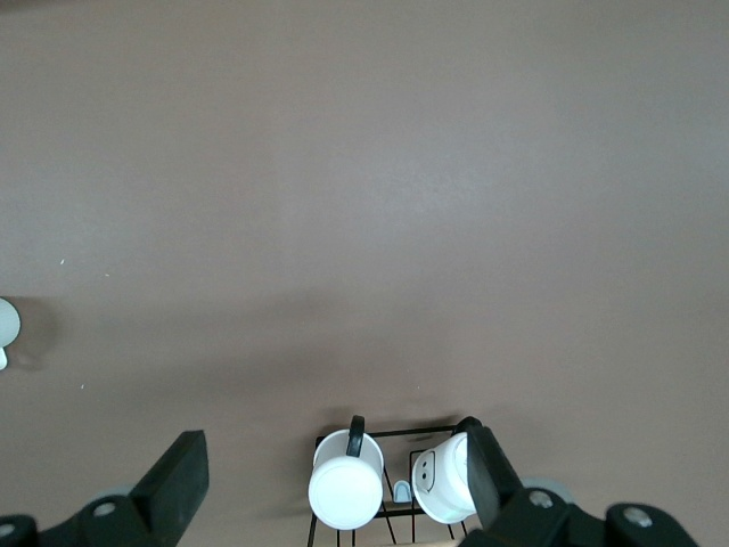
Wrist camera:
how far away is the spot at (612, 368) from the camera in this shot
Tell me briefly. Roughly 0.659 m.
For my depth test, please say which of the spot at (257, 479) and the spot at (171, 470) is the farther object. Answer in a sentence. It would be the spot at (257, 479).
Which sits closer to the camera, the spot at (205, 447) or the spot at (711, 320), in this frame? Answer in a sentence. It looks like the spot at (205, 447) is nearer.
The spot at (543, 141) is how far from the camera? Answer in a sentence. It's roughly 0.622 m from the lens.
What depth does the camera see the spot at (572, 100) at? Tell me briefly. About 0.616 m.
Length of the straight line joining the spot at (171, 470) and the spot at (572, 100)? Tell me briefly. About 0.672 m, straight-line.
How distant is the spot at (612, 368) from the spot at (543, 141)? Tell me briefly. roughly 0.353 m
From the spot at (257, 479), how far is the spot at (711, 320)? Tell me briefly. Roughly 0.724 m in a straight line.
